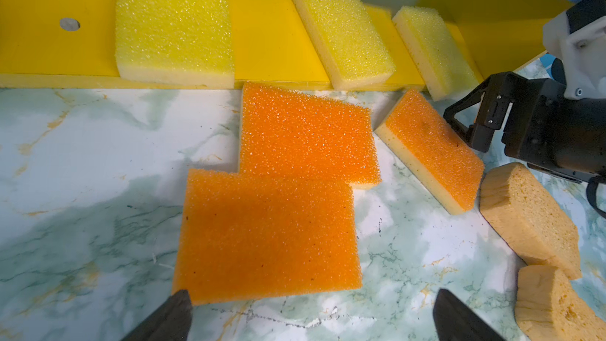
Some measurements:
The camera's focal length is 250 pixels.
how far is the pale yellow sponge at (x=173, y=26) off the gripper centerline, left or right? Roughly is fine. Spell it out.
nine centimetres to the left

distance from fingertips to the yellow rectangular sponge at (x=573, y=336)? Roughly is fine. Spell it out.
twenty-nine centimetres

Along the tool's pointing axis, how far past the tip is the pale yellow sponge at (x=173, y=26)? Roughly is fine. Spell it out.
twelve centimetres

